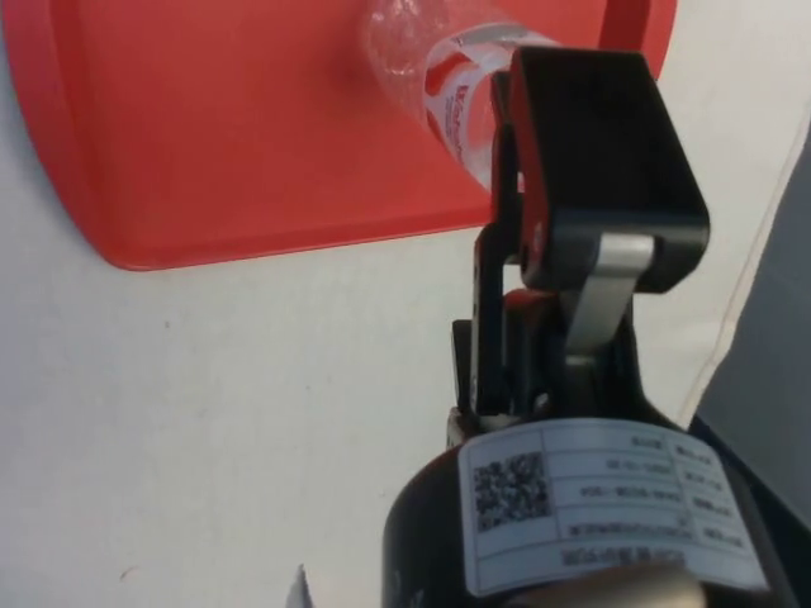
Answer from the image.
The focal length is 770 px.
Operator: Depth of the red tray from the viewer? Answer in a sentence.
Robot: The distance from the camera to the red tray comes out to 446 millimetres.
